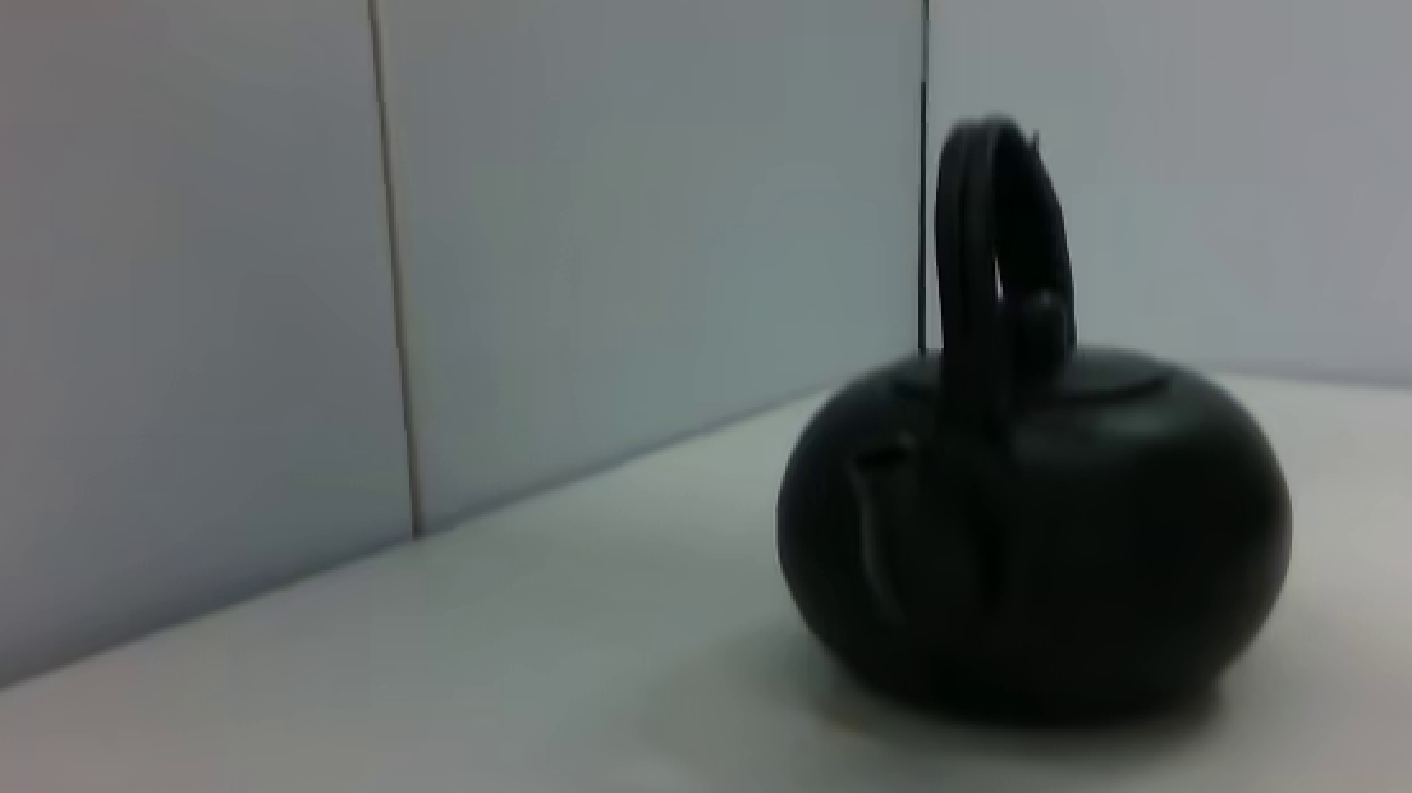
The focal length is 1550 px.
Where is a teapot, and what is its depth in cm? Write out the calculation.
Pixel: (1032, 533)
Endpoints: (874, 371), (1285, 573)
Apparent size = √((1285 − 874)² + (573 − 371)²) = 458 px
Real size ≈ 11.6 cm
Distance from the camera = focal length × real size ÷ apparent size = 1550 × 11.6 ÷ 458 = 39.3 cm
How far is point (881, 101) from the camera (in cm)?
81.3
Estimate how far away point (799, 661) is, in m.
0.46
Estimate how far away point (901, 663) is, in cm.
40.1
